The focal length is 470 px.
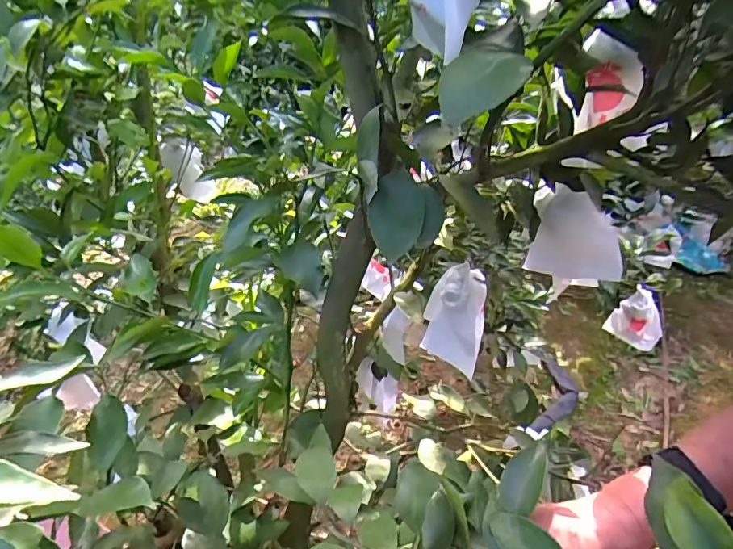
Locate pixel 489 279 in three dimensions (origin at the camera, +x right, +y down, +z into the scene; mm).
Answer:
(292, 12, 1118)

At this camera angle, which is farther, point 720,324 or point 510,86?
point 720,324

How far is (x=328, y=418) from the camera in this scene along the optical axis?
0.62 m

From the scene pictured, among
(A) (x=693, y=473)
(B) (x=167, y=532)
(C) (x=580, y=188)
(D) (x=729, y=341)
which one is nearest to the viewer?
(A) (x=693, y=473)

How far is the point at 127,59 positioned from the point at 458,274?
505mm

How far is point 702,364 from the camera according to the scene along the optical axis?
1.60m

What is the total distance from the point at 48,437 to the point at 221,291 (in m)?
0.42

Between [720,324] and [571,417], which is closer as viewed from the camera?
[571,417]

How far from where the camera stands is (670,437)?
1.39 meters

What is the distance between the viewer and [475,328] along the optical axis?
2.356 feet

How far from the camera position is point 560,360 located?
1665 mm

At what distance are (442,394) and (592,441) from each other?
1.10 m

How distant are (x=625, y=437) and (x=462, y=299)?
1052mm

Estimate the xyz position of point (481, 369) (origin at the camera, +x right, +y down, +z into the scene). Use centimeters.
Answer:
(40.8, 33.7, 167.4)

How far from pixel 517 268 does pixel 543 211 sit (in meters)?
0.49

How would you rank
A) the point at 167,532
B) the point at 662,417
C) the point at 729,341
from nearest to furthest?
the point at 167,532, the point at 662,417, the point at 729,341

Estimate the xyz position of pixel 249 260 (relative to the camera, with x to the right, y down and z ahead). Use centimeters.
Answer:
(-13.6, -1.6, 54.5)

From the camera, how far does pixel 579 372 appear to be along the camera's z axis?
1.63 m

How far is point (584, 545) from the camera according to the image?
13.26 inches

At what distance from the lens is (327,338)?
536mm

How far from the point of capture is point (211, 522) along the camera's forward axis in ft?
1.65

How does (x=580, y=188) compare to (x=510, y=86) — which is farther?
(x=580, y=188)

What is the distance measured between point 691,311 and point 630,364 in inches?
14.73
